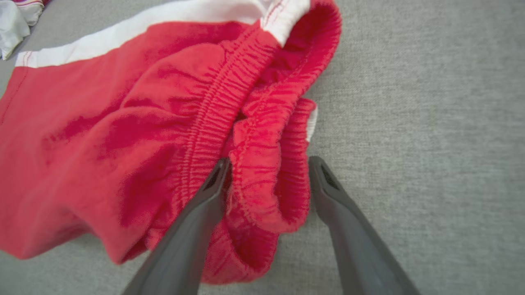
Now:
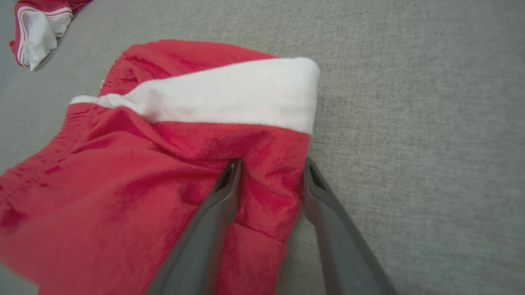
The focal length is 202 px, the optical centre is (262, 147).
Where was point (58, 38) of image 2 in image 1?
[30, 27]
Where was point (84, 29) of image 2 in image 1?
[57, 13]
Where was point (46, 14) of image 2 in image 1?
[16, 4]
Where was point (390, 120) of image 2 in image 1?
[344, 26]
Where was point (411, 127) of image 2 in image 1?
[360, 29]
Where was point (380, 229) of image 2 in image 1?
[342, 105]
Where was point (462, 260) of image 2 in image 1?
[411, 115]
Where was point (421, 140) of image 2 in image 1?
[369, 36]
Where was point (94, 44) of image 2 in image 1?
[69, 22]
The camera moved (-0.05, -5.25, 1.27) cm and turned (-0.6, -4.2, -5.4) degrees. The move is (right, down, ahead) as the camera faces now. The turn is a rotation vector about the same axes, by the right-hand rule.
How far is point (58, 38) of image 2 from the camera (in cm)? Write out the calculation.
Same point in image 1: (30, 27)
Lens distortion: too large to triangulate
Estimated depth ≈ 30.2 cm
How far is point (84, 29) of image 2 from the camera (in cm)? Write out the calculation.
Same point in image 1: (57, 13)
Lens distortion: too large to triangulate
Estimated depth ≈ 27.3 cm
